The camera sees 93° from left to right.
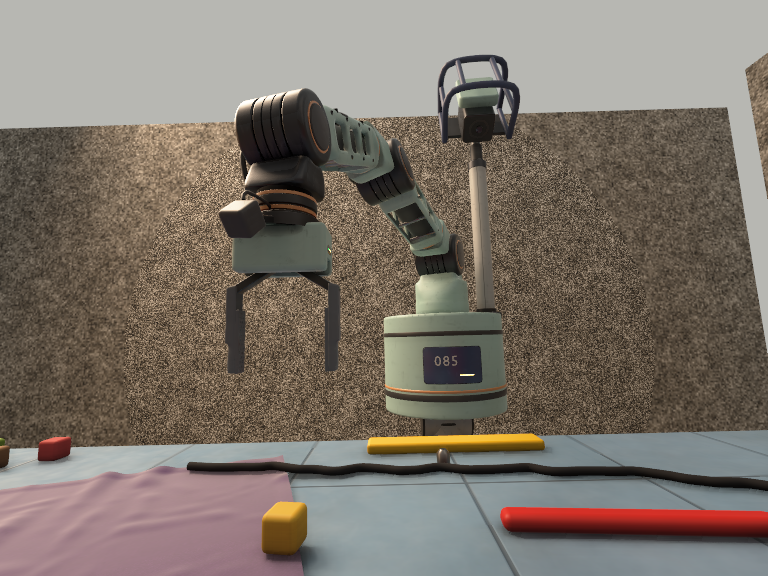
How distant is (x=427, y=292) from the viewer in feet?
3.336

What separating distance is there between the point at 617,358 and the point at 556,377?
386 mm

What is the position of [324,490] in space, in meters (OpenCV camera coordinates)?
(-0.078, 0.264, 0.479)

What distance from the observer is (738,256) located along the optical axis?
2.270 m

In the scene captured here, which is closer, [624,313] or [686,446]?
[686,446]

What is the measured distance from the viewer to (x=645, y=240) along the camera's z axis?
2289mm

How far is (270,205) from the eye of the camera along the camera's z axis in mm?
338

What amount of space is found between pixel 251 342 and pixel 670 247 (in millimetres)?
2645

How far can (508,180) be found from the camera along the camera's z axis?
234.9 centimetres

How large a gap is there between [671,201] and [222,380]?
2.992 m

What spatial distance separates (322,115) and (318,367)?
1.968 m

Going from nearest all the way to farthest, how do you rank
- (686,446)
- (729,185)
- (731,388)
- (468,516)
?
(468,516)
(686,446)
(731,388)
(729,185)

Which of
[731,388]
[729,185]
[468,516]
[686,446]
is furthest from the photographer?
[729,185]

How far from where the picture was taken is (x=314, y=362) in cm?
220.7

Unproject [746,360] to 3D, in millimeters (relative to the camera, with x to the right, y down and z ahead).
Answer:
(2155, 431, 2185)

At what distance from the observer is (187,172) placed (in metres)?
2.376

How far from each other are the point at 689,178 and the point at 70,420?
13.386 ft

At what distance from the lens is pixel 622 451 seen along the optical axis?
0.604 metres

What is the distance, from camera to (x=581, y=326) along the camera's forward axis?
7.286 feet

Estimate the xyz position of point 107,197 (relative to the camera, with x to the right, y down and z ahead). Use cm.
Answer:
(-177.4, -58.1, 235.8)

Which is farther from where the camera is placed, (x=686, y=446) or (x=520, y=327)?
(x=520, y=327)

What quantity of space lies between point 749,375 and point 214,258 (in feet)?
10.820

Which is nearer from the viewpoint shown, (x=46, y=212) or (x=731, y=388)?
(x=731, y=388)
